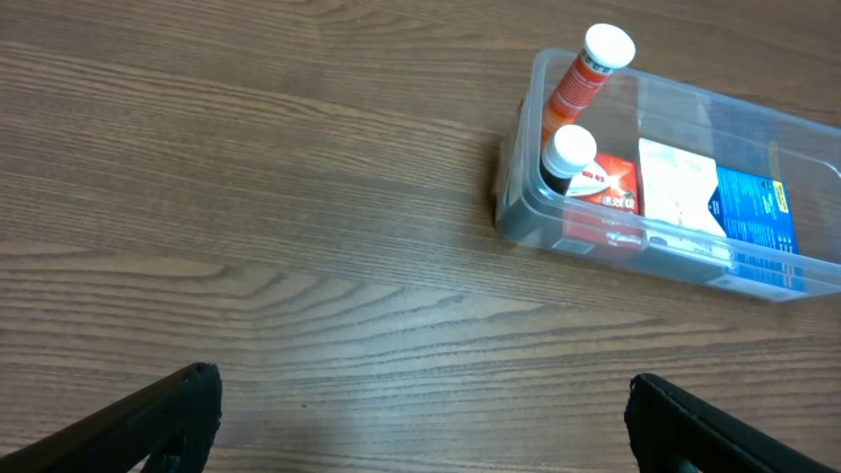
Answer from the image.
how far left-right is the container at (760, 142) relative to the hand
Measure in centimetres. Should be 29.7 centimetres to the right.
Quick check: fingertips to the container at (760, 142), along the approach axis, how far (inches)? I'd say 11.8 inches.
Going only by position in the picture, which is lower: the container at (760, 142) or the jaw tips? The jaw tips are lower in the picture.
